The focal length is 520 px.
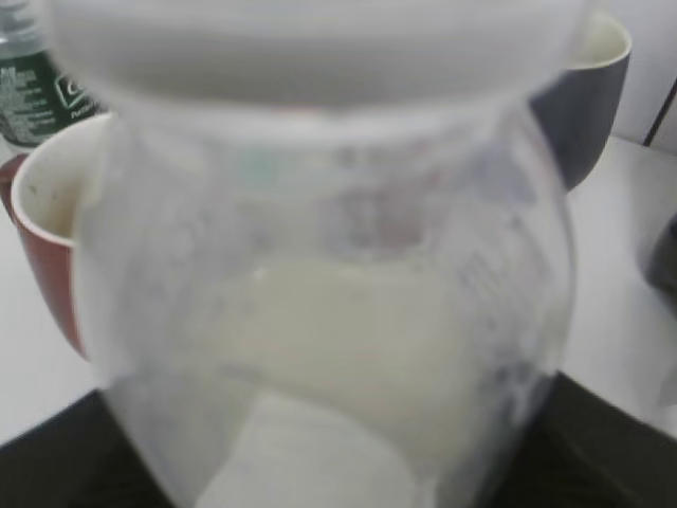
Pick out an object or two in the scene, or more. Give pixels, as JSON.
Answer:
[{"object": "bottle", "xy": [340, 316]}]

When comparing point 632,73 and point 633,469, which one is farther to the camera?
point 632,73

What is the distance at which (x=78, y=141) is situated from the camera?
194 millimetres

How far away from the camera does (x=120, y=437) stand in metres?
0.07

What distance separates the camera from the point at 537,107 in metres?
0.25

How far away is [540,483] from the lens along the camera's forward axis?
68 mm

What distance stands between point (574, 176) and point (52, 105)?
272 millimetres

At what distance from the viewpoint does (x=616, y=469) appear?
0.06m

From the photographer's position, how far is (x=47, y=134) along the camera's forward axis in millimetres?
272

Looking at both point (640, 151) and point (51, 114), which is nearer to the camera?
point (51, 114)

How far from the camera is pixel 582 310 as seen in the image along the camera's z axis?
23.9 centimetres

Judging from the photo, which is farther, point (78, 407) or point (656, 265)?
point (656, 265)

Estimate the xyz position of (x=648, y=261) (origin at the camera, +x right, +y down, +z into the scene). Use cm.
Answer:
(15.0, 1.3, 25.6)

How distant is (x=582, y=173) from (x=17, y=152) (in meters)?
0.30

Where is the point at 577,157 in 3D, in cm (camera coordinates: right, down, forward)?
(12.2, -4.0, 26.9)

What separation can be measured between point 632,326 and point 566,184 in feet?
0.28

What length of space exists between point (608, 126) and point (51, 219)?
0.857 feet

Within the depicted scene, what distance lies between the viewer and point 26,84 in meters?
0.25
